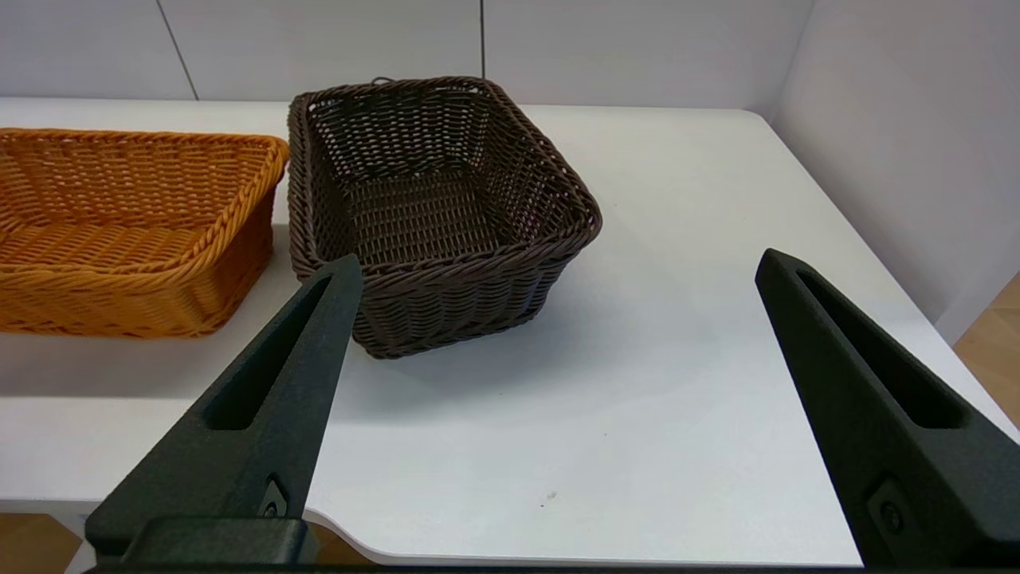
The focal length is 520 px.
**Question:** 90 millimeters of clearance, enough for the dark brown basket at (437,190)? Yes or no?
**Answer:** no

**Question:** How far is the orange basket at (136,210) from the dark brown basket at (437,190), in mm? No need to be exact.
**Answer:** ~281 millimeters

